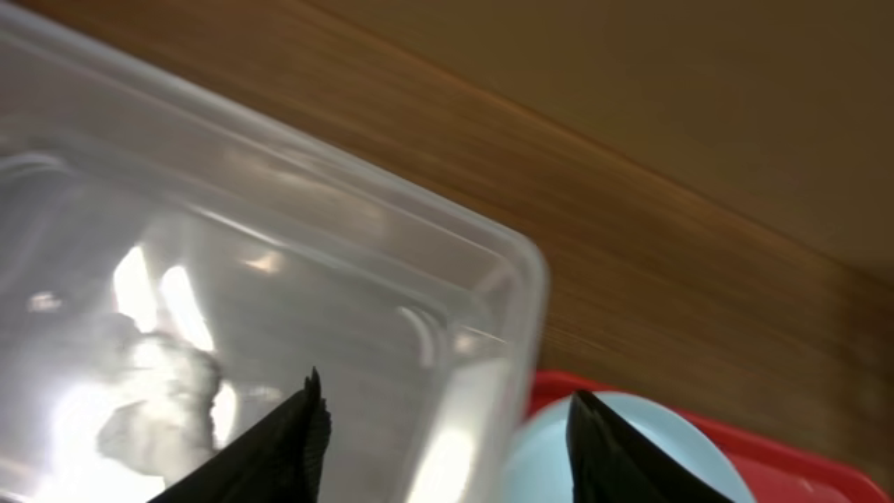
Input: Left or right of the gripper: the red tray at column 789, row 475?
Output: Right.
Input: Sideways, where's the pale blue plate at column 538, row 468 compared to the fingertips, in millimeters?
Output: 53 millimeters right.
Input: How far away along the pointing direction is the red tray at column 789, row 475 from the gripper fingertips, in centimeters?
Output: 13 centimeters.
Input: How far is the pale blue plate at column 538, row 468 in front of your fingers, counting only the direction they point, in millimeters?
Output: 107 millimeters.
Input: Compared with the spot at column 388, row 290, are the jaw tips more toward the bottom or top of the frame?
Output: Bottom.
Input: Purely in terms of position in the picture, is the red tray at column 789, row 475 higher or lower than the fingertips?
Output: Lower.
